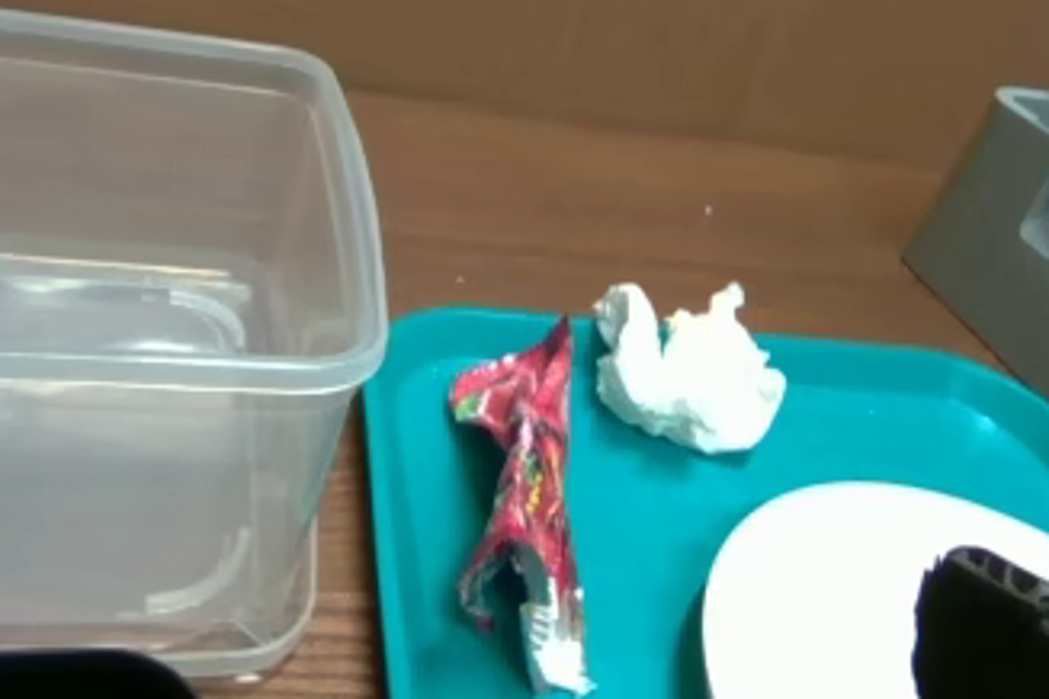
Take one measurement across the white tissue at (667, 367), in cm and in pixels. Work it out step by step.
True size ≈ 6.5 cm
Opposite edges: (598, 367), (768, 367)
Size in the image = 768 - 598 = 170 px
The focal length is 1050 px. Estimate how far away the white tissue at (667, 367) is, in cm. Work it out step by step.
Depth = focal length × true size / size in the image = 1050 × 6.5 / 170 = 40.1 cm
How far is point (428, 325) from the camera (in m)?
0.402
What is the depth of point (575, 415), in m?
0.392
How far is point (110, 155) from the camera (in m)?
0.377
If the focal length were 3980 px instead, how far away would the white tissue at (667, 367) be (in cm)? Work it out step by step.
Depth = focal length × true size / size in the image = 3980 × 6.5 / 170 = 152.2 cm
